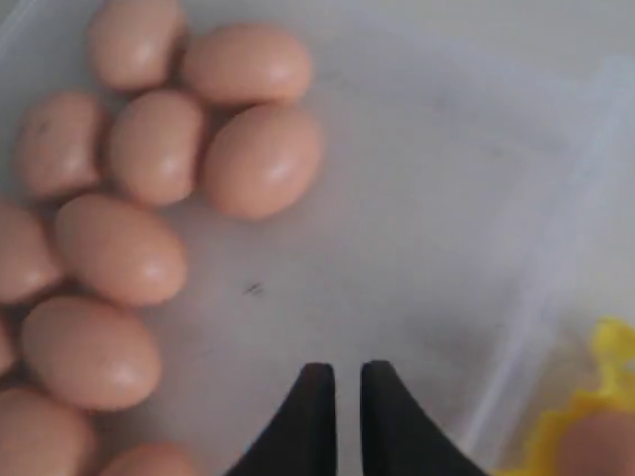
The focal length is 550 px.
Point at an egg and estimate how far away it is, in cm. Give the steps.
Location: (262, 159)
Edges: (204, 161), (320, 161)
Apparent size = 320 − 204 = 116 px
True size ≈ 4.7 cm
Distance = focal length × true size / apparent size = 550 × 4.7 / 116 = 22.3 cm
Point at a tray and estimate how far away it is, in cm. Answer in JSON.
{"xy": [631, 351], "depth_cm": 21.6}
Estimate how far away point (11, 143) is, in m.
0.283
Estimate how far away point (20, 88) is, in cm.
29.2
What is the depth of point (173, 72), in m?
0.257
